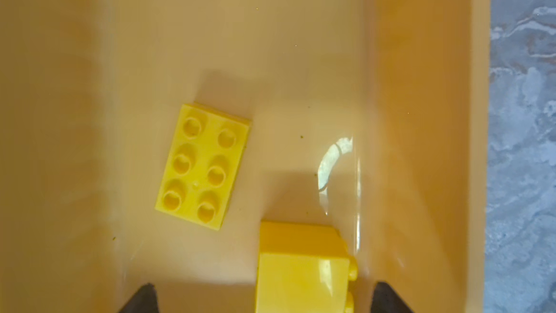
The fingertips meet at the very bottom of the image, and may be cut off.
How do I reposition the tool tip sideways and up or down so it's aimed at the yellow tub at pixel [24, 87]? 8.5 centimeters to the left, 4.4 centimeters up
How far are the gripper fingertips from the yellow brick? About 4.8 centimeters
